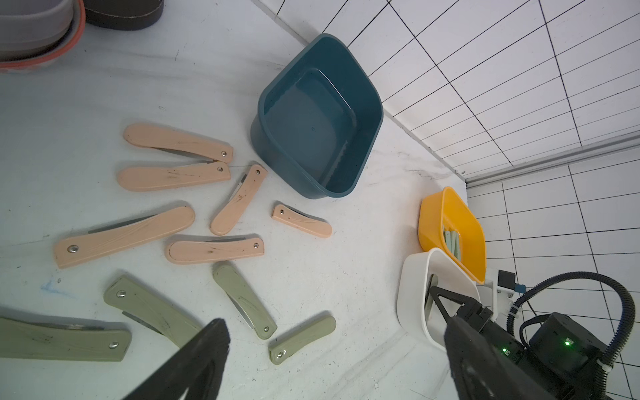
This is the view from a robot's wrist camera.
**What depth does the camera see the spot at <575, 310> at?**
57.6 centimetres

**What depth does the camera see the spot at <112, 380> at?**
18.7 centimetres

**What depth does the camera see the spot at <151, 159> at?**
23.1 centimetres

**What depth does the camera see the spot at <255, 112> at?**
31.8 centimetres

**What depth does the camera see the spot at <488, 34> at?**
39.9 centimetres

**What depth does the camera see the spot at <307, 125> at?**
37.2 centimetres

